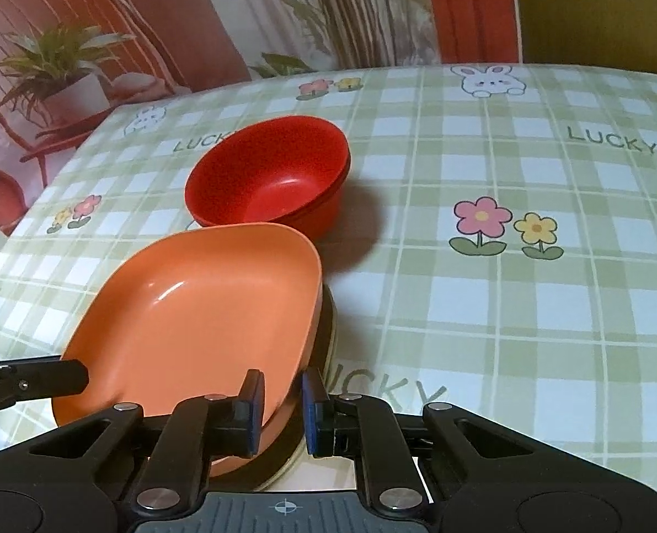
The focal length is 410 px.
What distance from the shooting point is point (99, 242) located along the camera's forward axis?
370 mm

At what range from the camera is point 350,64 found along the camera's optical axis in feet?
1.76

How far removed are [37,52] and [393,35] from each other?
1.879ft

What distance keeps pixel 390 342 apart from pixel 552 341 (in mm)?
96

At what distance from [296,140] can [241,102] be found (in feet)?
0.73

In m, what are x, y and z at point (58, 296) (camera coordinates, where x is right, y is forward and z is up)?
(-0.254, 0.334, -0.026)

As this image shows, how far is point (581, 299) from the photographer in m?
0.22

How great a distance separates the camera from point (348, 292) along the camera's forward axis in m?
0.27

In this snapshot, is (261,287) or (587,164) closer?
(261,287)

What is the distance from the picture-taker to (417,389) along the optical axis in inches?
8.46

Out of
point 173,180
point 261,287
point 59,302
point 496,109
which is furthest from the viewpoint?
point 173,180

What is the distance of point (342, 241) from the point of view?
296 mm

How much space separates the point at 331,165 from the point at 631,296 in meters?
0.23

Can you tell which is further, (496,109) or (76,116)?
(76,116)

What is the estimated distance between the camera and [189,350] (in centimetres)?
20.2

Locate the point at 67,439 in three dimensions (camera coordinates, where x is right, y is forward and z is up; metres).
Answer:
(-0.052, 0.066, -0.035)

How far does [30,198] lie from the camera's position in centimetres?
79.3

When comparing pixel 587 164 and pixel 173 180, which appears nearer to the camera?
pixel 587 164

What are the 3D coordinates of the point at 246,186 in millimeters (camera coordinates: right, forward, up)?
(-64, 323, 64)

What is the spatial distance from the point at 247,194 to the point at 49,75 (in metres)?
0.56

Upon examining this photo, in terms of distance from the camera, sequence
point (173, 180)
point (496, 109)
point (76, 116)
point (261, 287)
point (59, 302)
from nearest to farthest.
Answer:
1. point (261, 287)
2. point (59, 302)
3. point (496, 109)
4. point (173, 180)
5. point (76, 116)

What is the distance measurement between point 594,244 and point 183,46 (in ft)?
1.92

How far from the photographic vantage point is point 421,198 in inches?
12.02
